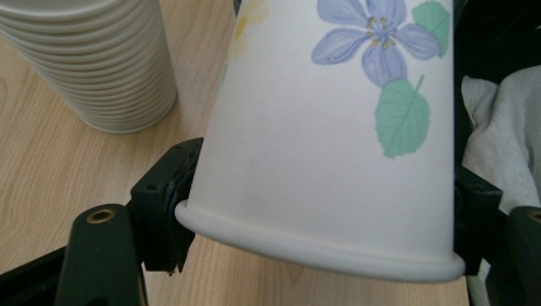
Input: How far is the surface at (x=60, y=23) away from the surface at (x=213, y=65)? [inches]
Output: Just about 5.0 inches.
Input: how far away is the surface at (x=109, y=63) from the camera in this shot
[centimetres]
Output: About 13.0 centimetres.
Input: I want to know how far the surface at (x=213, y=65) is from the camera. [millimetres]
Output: I'd estimate 227 millimetres.
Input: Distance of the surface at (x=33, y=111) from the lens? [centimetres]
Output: Roughly 18.7 centimetres.
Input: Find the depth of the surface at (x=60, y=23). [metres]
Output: Somewhere near 0.106 metres.
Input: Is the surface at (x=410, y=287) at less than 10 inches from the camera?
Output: yes
